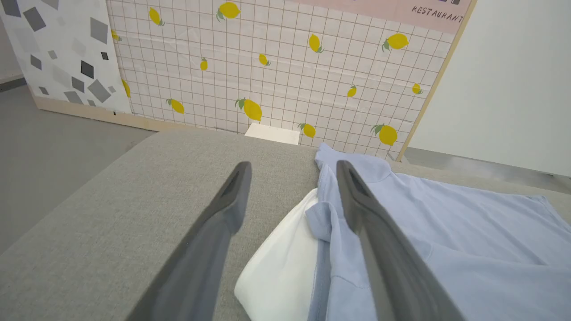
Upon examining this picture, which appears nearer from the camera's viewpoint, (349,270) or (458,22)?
(349,270)

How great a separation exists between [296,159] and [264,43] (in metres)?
0.583

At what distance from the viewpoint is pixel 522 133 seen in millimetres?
1047

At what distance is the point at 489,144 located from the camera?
3.624 feet

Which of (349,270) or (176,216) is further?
(176,216)

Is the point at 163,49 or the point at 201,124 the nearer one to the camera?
the point at 163,49

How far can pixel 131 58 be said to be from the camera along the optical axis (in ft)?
2.937

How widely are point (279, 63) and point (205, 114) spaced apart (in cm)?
41.6

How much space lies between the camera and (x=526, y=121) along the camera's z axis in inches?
39.98

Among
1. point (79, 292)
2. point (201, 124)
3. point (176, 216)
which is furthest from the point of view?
point (201, 124)

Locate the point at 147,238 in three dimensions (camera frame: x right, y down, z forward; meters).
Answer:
(-0.154, 0.098, 0.243)

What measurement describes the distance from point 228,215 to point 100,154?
114.3 cm

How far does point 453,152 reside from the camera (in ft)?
3.776

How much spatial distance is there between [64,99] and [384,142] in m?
1.582

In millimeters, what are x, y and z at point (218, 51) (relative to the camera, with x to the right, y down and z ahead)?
(-251, -393, 841)

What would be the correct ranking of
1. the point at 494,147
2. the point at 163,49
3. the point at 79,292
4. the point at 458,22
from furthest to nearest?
the point at 494,147 → the point at 163,49 → the point at 458,22 → the point at 79,292

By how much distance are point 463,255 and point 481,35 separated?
3.432 ft

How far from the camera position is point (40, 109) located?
1.138m

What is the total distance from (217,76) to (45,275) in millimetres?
827

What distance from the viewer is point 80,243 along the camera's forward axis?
0.749ft

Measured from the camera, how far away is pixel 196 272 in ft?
0.197

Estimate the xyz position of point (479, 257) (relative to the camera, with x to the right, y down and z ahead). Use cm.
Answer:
(25.3, 13.5, 26.7)

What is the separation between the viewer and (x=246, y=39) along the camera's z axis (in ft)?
2.648
